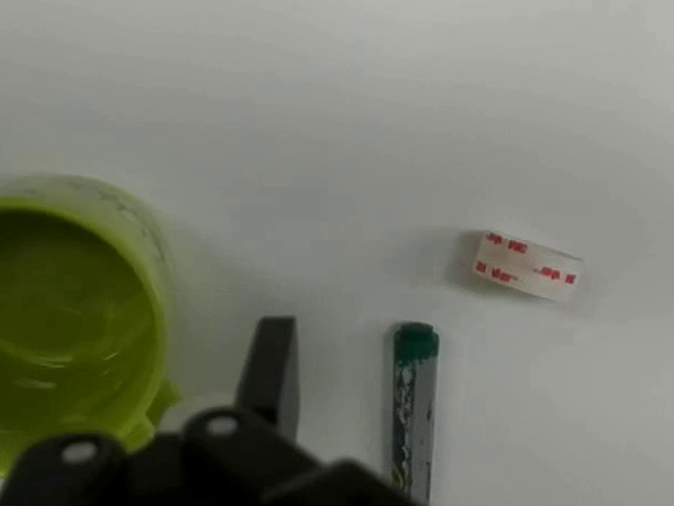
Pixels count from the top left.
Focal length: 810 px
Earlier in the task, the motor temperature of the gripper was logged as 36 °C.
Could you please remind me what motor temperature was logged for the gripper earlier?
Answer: 36 °C
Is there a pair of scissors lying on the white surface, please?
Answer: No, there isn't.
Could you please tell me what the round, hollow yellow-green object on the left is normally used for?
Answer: It is normally used for holding drinks.
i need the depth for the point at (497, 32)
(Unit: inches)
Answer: 13.5 inches from the camera.
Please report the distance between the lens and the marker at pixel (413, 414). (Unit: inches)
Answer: Around 13.7 inches.
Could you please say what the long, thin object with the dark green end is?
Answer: A marker pen
